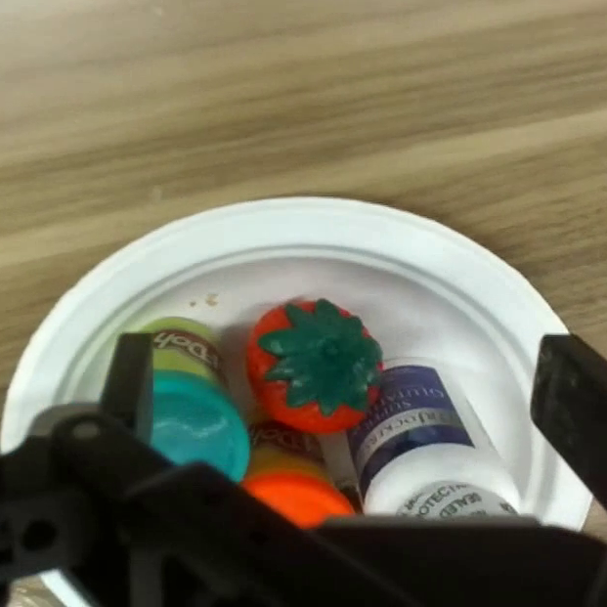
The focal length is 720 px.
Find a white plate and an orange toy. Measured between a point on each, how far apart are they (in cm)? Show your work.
White plate: at (305, 214), depth ≈ 22.9 cm
Orange toy: at (271, 392), depth ≈ 23.4 cm
Gap across the image ≈ 5.9 cm
Depth gap = 23.4 - 22.9 = 0.5 cm
Straight-line distance = √(gap across the image² + depth gap²) = √(5.9² + 0.5²) = 5.9 cm
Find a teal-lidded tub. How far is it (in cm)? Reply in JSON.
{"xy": [199, 426], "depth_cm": 21.8}
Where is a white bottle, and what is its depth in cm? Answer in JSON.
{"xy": [427, 466], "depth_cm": 20.7}
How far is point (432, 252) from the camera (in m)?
0.232
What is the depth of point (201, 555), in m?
0.082
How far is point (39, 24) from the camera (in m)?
0.226
